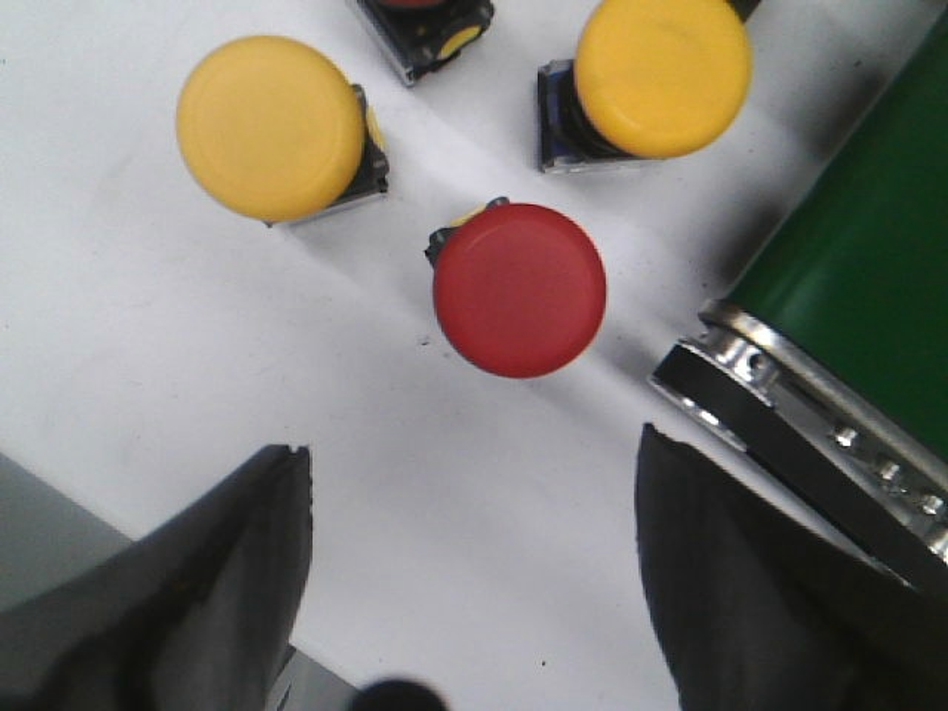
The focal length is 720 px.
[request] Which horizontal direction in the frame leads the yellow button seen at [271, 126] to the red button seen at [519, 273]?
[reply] right
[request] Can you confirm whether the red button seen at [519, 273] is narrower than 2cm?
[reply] Nope.
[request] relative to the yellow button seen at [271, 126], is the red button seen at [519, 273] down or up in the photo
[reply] down
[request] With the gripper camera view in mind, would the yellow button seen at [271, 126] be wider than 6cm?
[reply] Nope.
